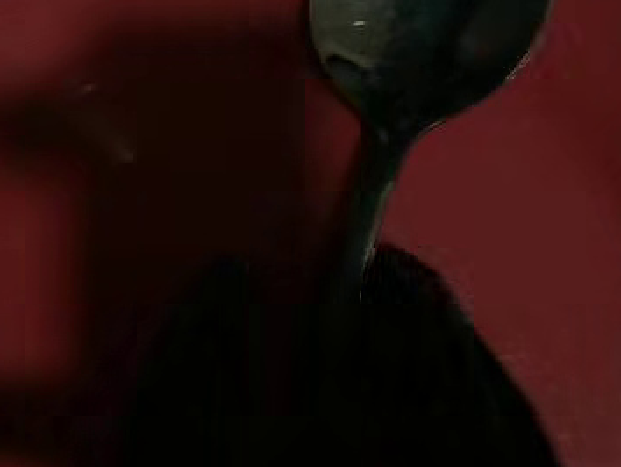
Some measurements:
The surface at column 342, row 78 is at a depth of 0.110 meters.
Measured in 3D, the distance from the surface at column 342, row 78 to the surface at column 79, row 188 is 0.051 meters.
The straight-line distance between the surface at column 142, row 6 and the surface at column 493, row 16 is 0.061 meters.
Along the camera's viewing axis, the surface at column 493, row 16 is 0.106 meters out.
